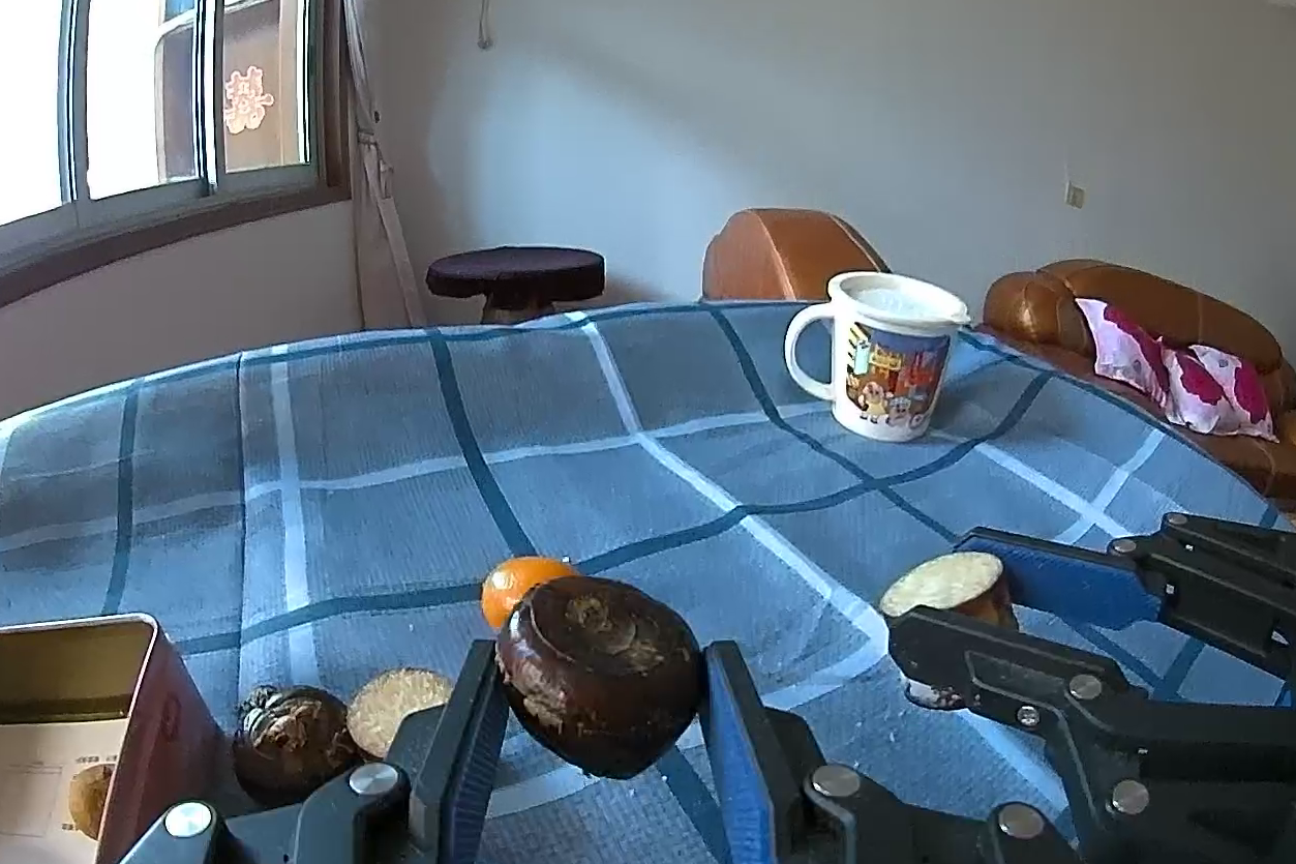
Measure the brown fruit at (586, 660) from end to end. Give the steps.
Actual size ≈ 3.6 cm
Opposite edges: (517, 606), (679, 734)
Size in pixels = √((679 - 517)² + (734 - 606)²) = 206 px
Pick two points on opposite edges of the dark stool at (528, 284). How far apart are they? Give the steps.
Actual size ≈ 59.7 cm
Opposite edges: (426, 284), (604, 284)
Size in pixels = 604 - 426 = 178 px
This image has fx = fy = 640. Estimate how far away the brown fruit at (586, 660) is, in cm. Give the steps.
Distance from the camera = focal length · actual size / size in pixels = 640 · 3.6 / 206 = 11.2 cm
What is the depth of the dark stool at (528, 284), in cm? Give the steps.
Distance from the camera = focal length · actual size / size in pixels = 640 · 59.7 / 178 = 214.7 cm
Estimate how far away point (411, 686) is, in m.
0.17
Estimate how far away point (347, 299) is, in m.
2.18
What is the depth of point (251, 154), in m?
1.63
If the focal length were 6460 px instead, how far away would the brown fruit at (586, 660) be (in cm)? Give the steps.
Distance from the camera = focal length · actual size / size in pixels = 6460 · 3.6 / 206 = 112.9 cm
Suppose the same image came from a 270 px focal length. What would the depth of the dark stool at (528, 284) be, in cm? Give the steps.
Distance from the camera = focal length · actual size / size in pixels = 270 · 59.7 / 178 = 90.6 cm
